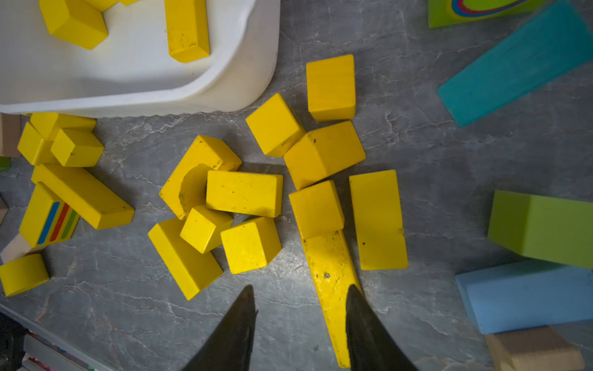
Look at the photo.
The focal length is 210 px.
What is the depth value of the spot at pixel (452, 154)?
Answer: approx. 13.9 centimeters
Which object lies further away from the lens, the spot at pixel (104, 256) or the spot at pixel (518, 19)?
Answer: the spot at pixel (104, 256)
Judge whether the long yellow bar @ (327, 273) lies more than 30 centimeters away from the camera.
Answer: no
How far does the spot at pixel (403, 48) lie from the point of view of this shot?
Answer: approx. 14.5 centimeters
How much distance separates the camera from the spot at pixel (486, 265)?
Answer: approx. 13.6 centimeters
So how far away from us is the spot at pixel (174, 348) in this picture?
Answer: approx. 20.1 centimeters
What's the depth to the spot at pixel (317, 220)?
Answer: approx. 13.3 centimeters
